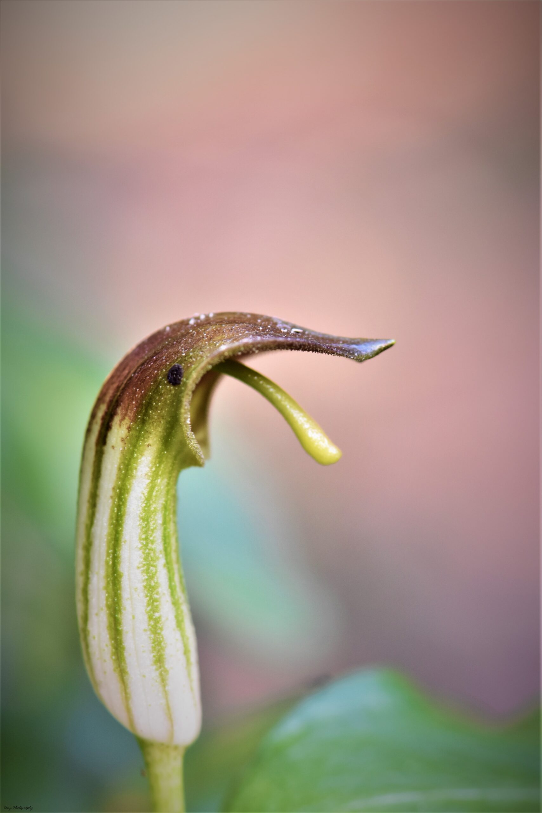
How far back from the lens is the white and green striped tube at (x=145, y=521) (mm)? Its depth is about 66 millimeters.
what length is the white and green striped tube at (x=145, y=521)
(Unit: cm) It's about 5 centimeters long.
